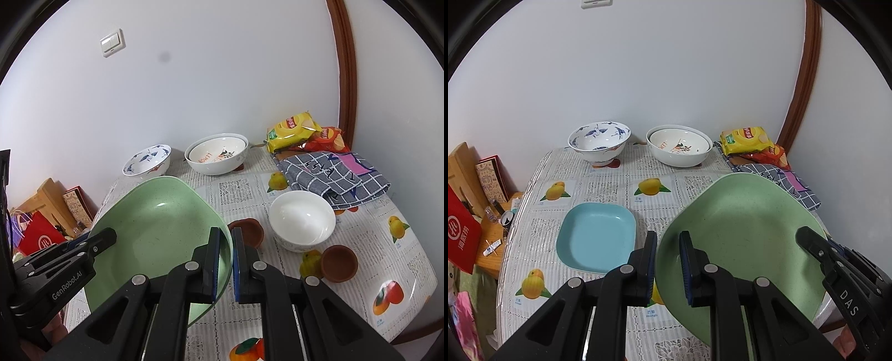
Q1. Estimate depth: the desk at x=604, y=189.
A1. 39.6 cm

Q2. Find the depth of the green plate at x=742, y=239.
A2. 14.5 cm

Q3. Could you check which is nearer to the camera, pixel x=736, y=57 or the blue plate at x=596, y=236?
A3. the blue plate at x=596, y=236

